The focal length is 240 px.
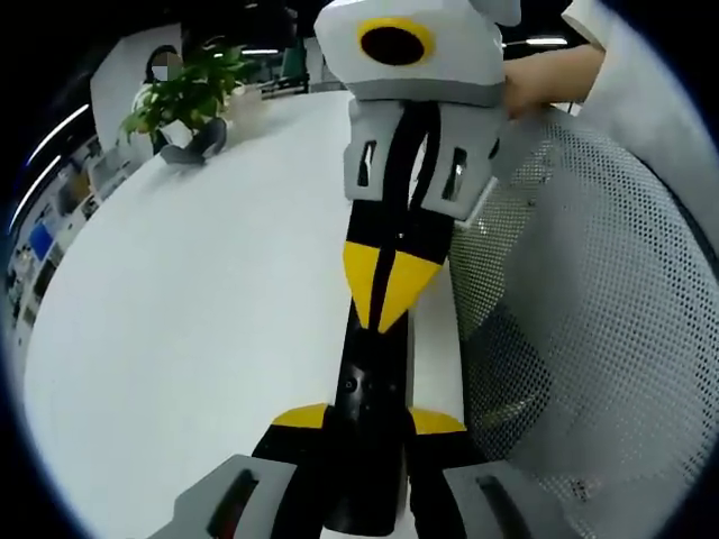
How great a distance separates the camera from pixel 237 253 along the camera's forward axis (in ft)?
0.653

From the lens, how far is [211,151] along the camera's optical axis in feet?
1.239

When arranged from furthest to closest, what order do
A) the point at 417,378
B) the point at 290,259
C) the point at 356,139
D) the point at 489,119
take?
the point at 290,259 > the point at 417,378 > the point at 356,139 > the point at 489,119

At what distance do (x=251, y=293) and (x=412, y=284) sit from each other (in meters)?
0.132

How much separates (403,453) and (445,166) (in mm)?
136

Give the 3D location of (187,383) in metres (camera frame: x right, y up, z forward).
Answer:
(-0.134, -0.069, 0.124)

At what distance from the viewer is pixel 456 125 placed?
0.274 ft

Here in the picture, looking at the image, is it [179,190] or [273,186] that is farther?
[179,190]

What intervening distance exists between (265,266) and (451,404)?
17.7 cm

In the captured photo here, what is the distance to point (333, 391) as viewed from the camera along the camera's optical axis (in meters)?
0.132

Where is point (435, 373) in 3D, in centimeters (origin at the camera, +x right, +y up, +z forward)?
(3.9, -5.2, 13.8)

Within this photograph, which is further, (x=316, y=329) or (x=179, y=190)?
(x=179, y=190)

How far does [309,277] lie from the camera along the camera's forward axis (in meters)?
0.182

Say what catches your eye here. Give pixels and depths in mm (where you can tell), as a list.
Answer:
- black remote control [371, 450]: 95 mm
- potted plant [185, 96]
- white worktop [202, 314]: 158 mm

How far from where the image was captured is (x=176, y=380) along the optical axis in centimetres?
12.4

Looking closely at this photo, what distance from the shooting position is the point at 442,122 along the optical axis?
0.086 metres

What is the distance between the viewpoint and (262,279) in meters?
0.181

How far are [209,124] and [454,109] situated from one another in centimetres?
57.4
